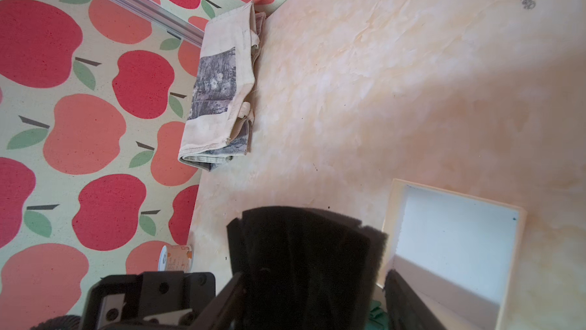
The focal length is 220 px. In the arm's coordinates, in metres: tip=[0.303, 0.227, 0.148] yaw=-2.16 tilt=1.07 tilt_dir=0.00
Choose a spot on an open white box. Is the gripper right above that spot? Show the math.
Open white box: at (456, 239)
Where the gripper would land: (429, 268)
Error right in the image ≈ 0.024 m
Error up in the image ≈ 0.021 m
Image right, in the arm's axes = (cos(yaw), sin(yaw)) = (cos(-2.16), sin(-2.16)) = (-0.556, -0.831)
Image up, in the arm's axes = (-sin(yaw), cos(yaw)) = (0.831, -0.556)
Move = error right × image right + error up × image up = 0.024 × (-0.556, -0.831) + 0.021 × (0.831, -0.556) = (0.004, -0.032) m
New position = tip + move = (0.303, 0.227) + (0.004, -0.032) = (0.307, 0.195) m
Distance to move = √(0.004² + (-0.032)²) = 0.032 m
Lined up (within 0.02 m)? 0.032 ≥ 0.02, so no
